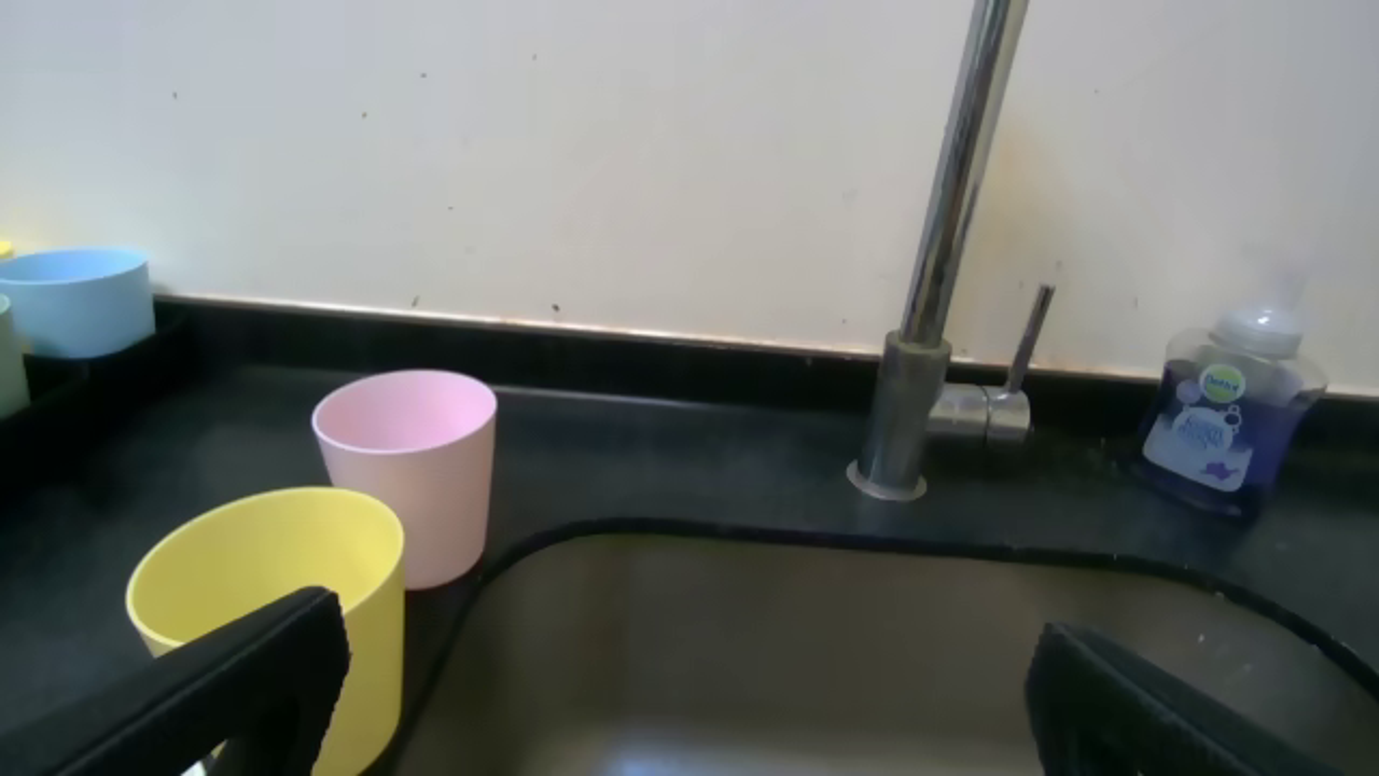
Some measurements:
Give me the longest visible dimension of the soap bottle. 12.0 centimetres.
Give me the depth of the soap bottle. 39.3 centimetres.
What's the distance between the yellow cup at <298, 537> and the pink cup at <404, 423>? 8.1 centimetres.
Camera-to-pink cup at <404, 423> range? 32.9 centimetres.
